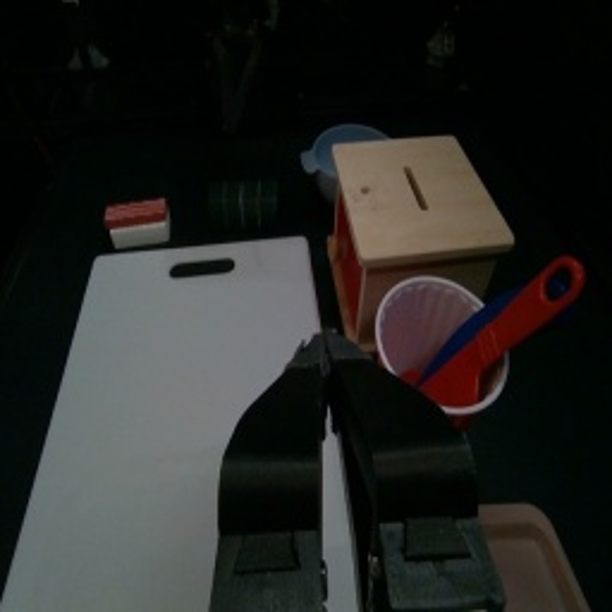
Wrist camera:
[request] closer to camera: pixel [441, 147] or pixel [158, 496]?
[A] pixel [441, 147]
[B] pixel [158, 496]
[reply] B
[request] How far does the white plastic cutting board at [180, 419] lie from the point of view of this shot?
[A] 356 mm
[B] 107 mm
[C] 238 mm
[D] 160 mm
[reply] A
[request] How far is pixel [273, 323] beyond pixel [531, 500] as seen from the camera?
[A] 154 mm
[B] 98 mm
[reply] B
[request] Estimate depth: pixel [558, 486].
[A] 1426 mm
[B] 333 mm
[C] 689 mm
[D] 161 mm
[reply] B
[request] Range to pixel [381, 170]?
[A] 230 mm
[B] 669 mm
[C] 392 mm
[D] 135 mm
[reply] C
